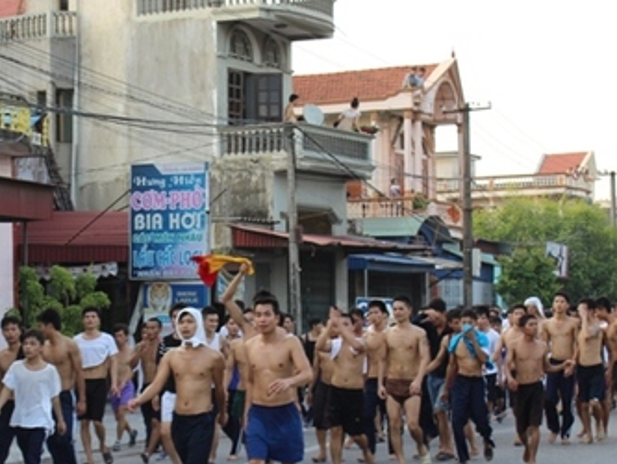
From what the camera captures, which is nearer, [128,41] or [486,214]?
[128,41]

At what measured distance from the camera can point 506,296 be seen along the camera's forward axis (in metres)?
57.3

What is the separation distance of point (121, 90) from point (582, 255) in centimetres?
2905

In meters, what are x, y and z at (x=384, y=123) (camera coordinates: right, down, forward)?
(2.45, -3.51, 49.87)

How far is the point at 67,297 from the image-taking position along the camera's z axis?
96.1ft

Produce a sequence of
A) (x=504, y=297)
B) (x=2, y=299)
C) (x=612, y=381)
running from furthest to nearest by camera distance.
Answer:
(x=504, y=297) > (x=2, y=299) > (x=612, y=381)

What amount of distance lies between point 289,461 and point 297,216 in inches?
935

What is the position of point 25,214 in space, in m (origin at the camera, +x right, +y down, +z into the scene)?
(-4.47, -0.28, 23.83)

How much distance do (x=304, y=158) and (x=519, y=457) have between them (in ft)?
65.2

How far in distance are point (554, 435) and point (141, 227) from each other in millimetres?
10972

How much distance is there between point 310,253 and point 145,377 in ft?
61.8

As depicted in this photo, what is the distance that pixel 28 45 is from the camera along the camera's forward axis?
37613mm

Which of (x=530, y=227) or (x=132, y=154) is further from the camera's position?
(x=530, y=227)

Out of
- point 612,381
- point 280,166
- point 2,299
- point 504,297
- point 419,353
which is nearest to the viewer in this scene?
point 419,353

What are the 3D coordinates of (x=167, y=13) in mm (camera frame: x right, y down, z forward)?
(-3401, -5268, 36797)

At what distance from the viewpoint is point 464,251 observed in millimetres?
39315

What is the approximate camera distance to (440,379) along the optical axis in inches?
721

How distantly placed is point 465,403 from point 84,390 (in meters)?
4.14

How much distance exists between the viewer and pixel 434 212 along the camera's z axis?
49475mm

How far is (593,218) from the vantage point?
62458mm

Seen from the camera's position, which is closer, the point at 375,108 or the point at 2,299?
the point at 2,299

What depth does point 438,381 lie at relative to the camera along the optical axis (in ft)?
60.0

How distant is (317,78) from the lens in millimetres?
51852
